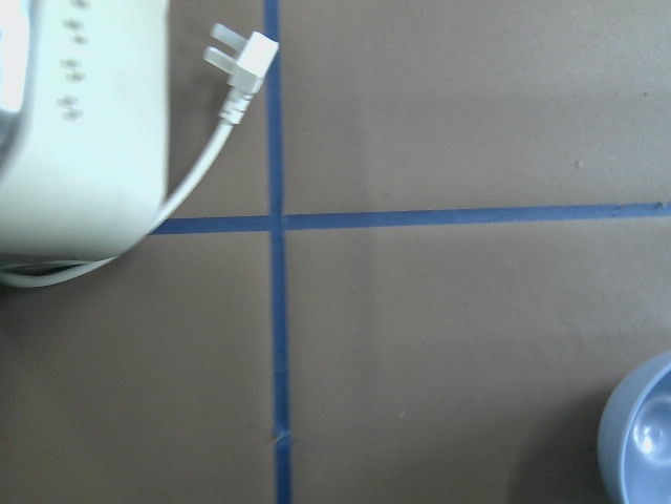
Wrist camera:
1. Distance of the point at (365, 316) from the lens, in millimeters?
316
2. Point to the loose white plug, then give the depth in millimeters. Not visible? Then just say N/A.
(243, 63), 286 millimeters
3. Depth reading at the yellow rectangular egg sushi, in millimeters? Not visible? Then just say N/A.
N/A
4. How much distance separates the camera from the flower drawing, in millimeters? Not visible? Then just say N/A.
N/A
